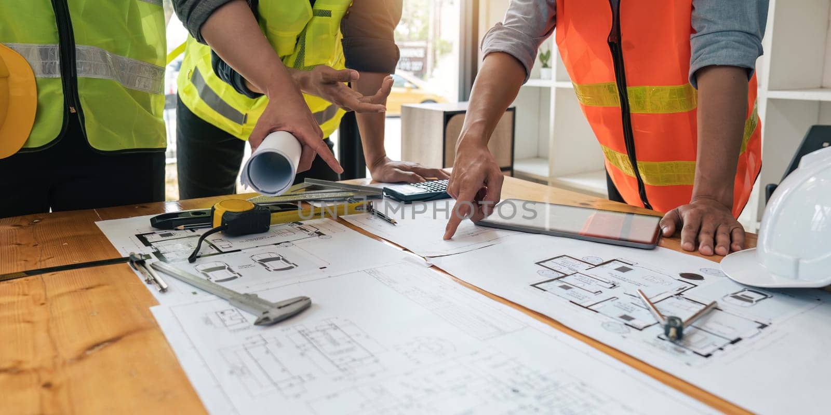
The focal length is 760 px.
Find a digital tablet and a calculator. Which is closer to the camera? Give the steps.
Digital tablet: pixel (576, 222), depth ≈ 107.2 cm
Calculator: pixel (418, 191), depth ≈ 125.4 cm
Comparison: 107.2 < 125.4
Answer: digital tablet
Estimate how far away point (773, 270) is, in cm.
84.1
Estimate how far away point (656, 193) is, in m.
1.366
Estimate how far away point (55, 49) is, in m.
1.107
